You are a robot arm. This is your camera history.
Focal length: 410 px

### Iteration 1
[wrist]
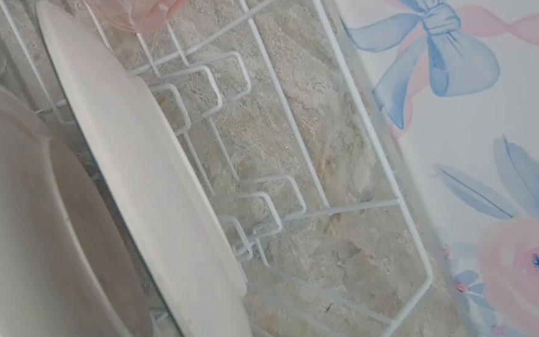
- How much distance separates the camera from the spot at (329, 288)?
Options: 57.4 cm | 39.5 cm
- 39.5 cm
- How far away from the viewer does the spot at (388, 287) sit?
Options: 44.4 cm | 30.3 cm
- 44.4 cm

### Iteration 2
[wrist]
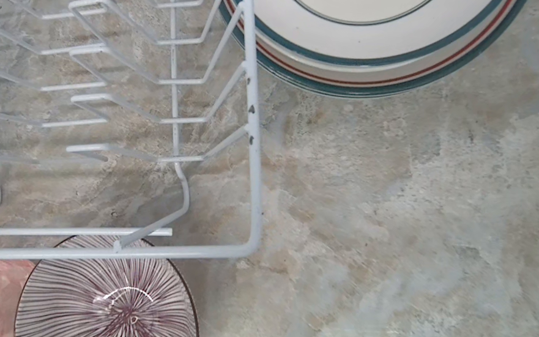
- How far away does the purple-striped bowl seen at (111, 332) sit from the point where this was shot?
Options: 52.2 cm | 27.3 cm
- 27.3 cm
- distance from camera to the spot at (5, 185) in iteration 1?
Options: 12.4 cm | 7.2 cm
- 12.4 cm
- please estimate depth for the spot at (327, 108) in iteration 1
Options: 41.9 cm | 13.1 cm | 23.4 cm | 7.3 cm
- 41.9 cm
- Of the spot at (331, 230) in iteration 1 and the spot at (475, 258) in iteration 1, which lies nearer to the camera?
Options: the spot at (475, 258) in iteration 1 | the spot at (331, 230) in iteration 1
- the spot at (331, 230) in iteration 1
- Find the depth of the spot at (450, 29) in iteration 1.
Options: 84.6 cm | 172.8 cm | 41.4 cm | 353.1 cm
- 41.4 cm
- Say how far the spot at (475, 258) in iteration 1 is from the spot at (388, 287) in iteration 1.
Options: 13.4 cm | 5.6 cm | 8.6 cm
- 13.4 cm
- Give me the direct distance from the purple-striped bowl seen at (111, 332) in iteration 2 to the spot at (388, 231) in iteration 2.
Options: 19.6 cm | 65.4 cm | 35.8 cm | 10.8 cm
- 19.6 cm
